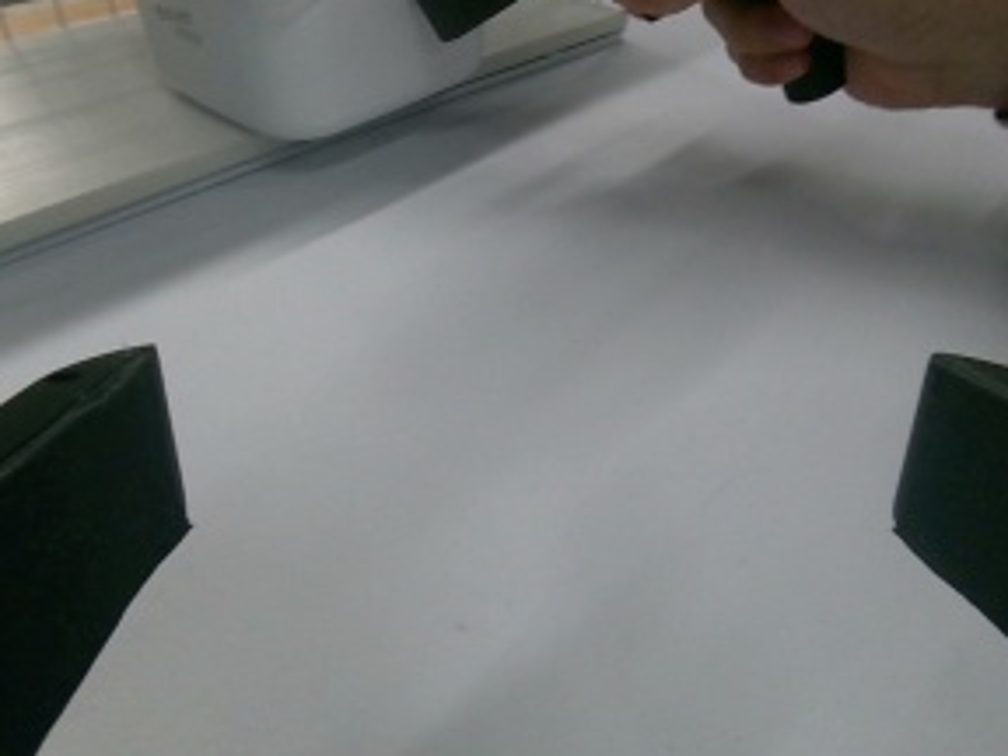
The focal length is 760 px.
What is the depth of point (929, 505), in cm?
8.9
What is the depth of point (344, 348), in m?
0.227
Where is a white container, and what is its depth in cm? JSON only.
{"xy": [302, 54], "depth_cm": 25.4}
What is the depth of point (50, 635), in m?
0.070
